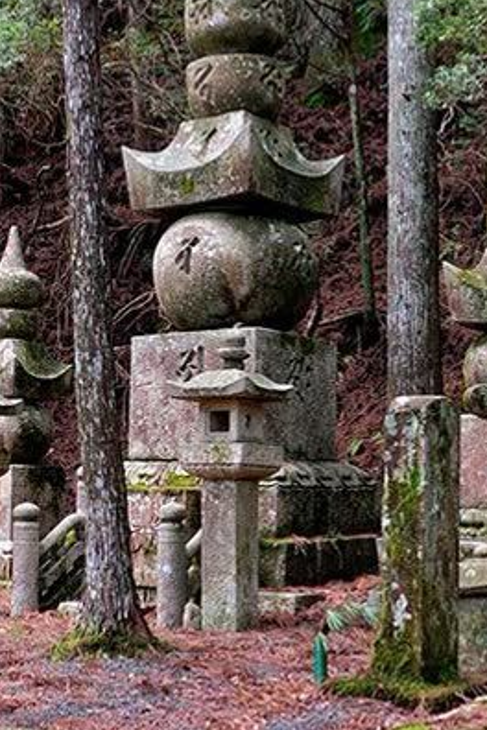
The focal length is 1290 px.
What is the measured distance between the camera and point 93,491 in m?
7.27

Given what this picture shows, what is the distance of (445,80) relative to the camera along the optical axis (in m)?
11.8

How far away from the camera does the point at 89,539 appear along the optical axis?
7.32m

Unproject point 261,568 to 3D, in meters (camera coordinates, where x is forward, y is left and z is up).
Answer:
(9.07, -0.12, -1.44)

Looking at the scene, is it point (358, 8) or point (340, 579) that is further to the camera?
point (358, 8)

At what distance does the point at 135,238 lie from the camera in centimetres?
1766

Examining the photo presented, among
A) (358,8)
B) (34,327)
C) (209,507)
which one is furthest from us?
(358,8)

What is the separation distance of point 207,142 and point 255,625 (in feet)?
12.6

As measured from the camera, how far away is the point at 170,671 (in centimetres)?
681

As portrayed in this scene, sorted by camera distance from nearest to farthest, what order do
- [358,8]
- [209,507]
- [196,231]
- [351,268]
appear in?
[209,507] → [196,231] → [351,268] → [358,8]

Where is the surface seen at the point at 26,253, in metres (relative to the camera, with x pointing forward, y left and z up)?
(18.69, 3.10, 1.60)

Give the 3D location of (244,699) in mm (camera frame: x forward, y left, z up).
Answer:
(6182, -5, -1612)

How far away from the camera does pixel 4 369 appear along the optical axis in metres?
11.1

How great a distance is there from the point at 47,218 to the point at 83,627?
505 inches

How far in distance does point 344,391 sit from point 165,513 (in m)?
6.75

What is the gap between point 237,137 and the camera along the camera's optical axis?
31.8 ft

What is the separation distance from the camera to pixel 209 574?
8.18 meters

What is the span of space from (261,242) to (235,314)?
1.88ft

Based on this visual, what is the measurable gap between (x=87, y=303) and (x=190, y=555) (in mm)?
2271

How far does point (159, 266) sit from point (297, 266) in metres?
1.07

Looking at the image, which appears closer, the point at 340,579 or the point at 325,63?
the point at 340,579

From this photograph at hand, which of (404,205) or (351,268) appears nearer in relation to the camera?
(404,205)

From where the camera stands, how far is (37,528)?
30.5ft
